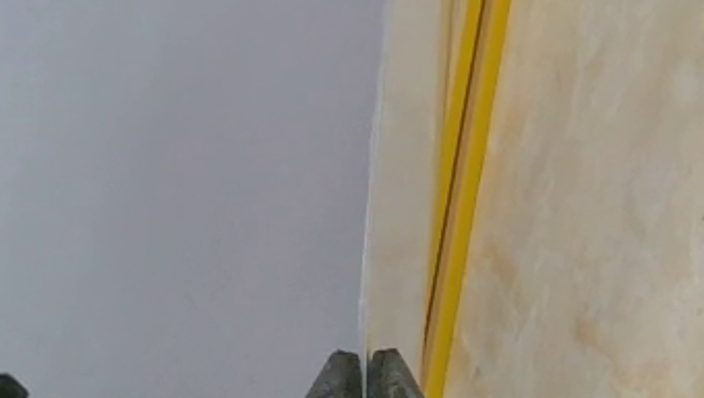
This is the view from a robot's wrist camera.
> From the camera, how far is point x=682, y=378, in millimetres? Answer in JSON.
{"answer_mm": 220}
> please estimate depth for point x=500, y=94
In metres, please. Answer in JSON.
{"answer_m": 0.430}
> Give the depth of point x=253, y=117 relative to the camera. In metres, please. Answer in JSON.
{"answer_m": 0.555}
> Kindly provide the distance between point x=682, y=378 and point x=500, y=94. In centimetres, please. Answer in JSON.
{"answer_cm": 23.1}
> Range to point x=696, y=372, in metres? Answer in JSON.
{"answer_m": 0.214}
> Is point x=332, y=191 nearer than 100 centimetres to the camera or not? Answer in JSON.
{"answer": true}
